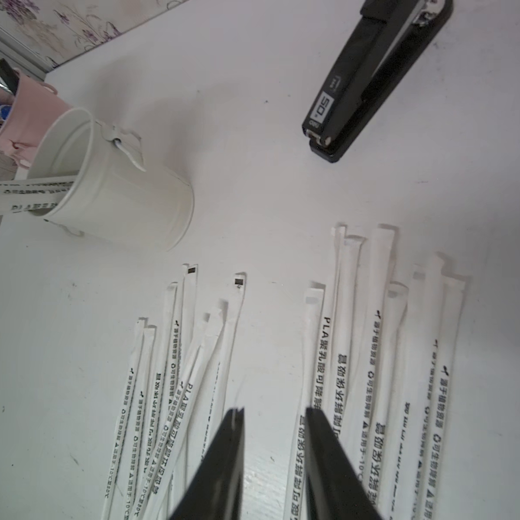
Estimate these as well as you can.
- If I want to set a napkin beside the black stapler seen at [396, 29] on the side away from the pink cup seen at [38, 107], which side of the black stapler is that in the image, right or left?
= right
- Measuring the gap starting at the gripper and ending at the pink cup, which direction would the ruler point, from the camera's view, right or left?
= left
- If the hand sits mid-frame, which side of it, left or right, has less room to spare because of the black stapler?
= right
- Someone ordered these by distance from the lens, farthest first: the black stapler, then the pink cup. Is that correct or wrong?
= wrong
